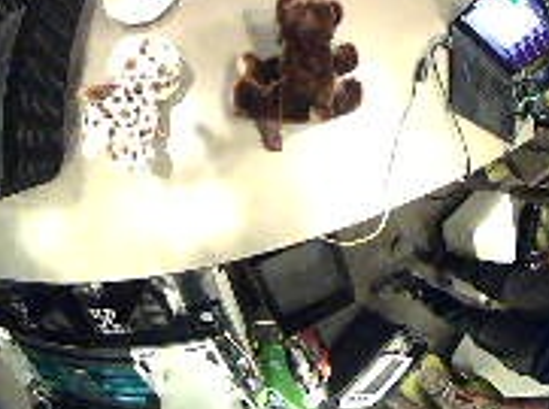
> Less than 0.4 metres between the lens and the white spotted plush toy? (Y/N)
Y
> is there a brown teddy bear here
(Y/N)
Y
